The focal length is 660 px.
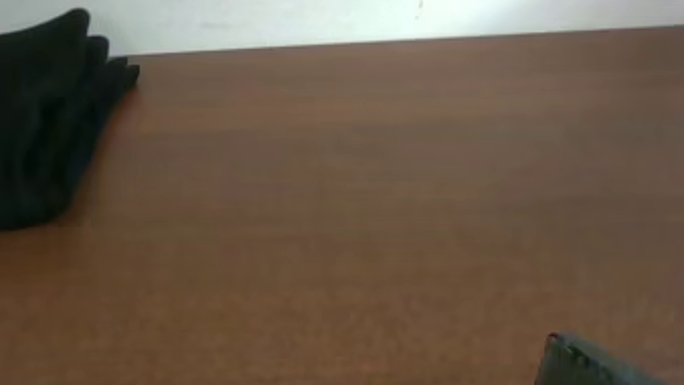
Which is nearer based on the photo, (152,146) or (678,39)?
(152,146)

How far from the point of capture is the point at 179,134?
0.493 m

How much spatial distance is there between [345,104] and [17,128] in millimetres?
251

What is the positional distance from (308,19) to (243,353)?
0.379 metres

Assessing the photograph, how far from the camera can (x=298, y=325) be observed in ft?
1.114

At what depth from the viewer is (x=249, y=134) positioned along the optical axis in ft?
1.620

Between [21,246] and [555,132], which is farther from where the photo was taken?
[555,132]

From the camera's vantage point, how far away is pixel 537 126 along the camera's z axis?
505 mm

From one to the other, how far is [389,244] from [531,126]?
0.174 metres

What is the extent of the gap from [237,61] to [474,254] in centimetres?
30.9

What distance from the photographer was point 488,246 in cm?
39.5

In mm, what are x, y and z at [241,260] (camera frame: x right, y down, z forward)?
(-58, 39, 378)

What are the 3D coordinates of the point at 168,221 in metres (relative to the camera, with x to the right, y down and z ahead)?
(-0.109, 0.019, 0.406)

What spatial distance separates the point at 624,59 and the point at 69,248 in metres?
0.480

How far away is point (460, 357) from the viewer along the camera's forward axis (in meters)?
0.328

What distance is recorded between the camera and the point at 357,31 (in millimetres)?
628

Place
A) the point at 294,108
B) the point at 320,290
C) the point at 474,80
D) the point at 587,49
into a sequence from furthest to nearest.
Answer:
the point at 587,49 > the point at 474,80 > the point at 294,108 > the point at 320,290

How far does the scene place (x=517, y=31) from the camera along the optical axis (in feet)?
2.117

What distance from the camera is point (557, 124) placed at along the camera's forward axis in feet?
1.666

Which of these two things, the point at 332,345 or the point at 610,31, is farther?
the point at 610,31

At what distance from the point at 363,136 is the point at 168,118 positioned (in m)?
0.154

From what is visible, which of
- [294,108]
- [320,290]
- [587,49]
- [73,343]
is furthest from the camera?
[587,49]

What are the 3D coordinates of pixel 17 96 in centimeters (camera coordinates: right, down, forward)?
(-23.1, -6.8, 43.5)
